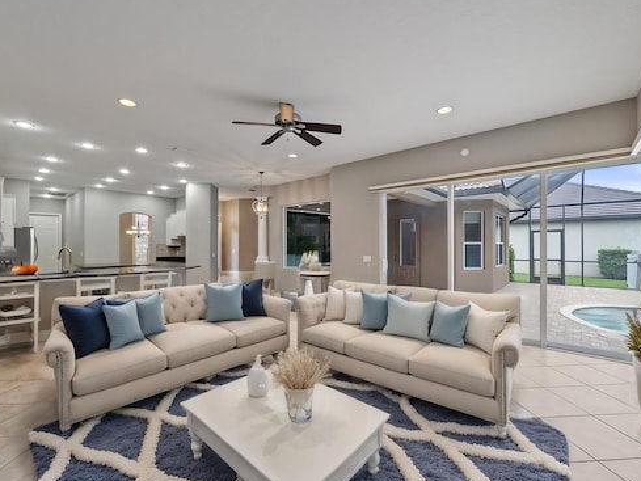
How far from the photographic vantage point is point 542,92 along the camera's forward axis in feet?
10.2

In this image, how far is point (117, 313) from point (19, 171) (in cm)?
560

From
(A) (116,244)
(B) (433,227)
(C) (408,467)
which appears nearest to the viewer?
(C) (408,467)

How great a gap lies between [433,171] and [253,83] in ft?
9.70

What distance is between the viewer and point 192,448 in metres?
2.05

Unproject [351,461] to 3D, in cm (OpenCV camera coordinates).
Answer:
(16, 114, 164)

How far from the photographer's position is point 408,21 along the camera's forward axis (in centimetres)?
210

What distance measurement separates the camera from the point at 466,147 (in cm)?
440

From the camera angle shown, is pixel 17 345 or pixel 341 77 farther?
pixel 17 345

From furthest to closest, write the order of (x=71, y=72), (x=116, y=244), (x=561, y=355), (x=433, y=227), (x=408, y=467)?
(x=116, y=244) → (x=433, y=227) → (x=561, y=355) → (x=71, y=72) → (x=408, y=467)

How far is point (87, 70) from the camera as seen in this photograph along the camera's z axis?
2.68 metres

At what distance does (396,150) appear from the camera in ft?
16.5

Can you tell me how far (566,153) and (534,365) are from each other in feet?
7.83

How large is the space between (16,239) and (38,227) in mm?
2857

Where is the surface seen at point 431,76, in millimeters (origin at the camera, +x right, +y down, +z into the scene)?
(974, -1423, 2786)

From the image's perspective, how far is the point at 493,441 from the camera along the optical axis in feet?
7.00

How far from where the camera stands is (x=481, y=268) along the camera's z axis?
5.23 meters

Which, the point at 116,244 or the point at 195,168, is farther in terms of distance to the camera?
the point at 116,244

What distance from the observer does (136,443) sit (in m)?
2.13

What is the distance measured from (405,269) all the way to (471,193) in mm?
1719

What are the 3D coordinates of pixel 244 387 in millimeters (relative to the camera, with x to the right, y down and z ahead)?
(-530, 1033, 2259)

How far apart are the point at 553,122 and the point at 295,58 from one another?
314 centimetres

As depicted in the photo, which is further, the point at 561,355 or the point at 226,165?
the point at 226,165
